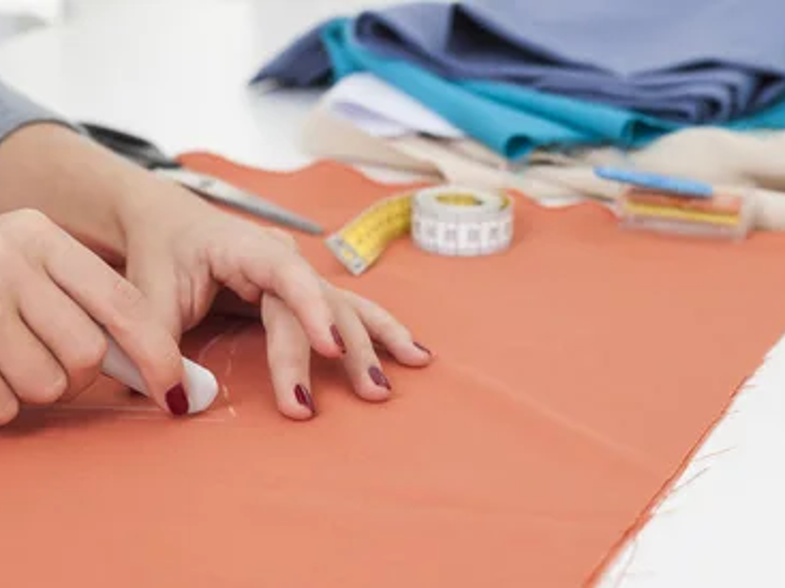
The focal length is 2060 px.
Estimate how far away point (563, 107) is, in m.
1.34
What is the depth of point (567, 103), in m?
1.34
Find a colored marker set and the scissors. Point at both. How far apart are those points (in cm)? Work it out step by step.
Colored marker set: at (679, 206), depth ≈ 121.1 cm
Scissors: at (195, 178), depth ≈ 122.9 cm
Difference across the image ≈ 28.7 cm
Depth difference = 122.9 - 121.1 = 1.8 cm
Straight-line distance = √(difference across the image² + depth difference²) = √(28.7² + 1.8²) = 28.8 cm
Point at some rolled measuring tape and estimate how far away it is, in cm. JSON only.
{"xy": [426, 225], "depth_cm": 117.9}
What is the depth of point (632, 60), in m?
1.38
